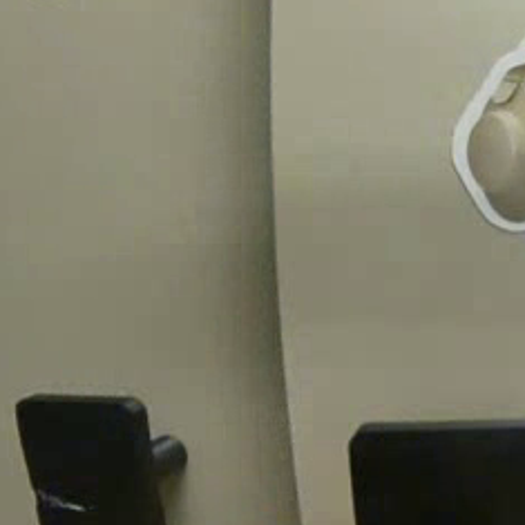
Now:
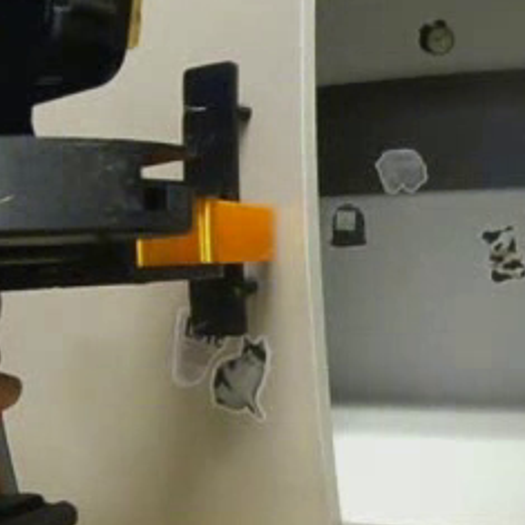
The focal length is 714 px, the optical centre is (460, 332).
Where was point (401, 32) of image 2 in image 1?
hidden
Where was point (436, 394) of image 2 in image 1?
hidden
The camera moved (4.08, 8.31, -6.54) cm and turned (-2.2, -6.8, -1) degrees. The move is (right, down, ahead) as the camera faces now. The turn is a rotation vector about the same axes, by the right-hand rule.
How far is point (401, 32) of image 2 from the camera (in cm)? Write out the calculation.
Same point in image 1: hidden, so can't triangulate
Depth by eye ≈ 60.1 cm
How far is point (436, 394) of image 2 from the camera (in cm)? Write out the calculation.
Same point in image 1: hidden, so can't triangulate
Depth by eye ≈ 65.2 cm
